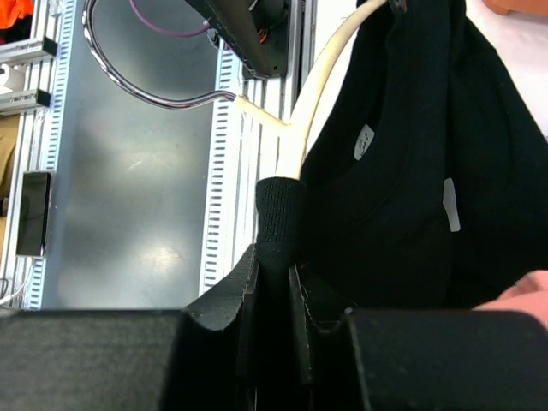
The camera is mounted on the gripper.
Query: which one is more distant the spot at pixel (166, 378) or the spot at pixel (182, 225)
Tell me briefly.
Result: The spot at pixel (182, 225) lies farther out.
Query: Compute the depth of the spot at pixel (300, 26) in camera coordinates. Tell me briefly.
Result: The spot at pixel (300, 26) sits about 19.6 inches away.
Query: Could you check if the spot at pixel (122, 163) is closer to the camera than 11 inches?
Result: no
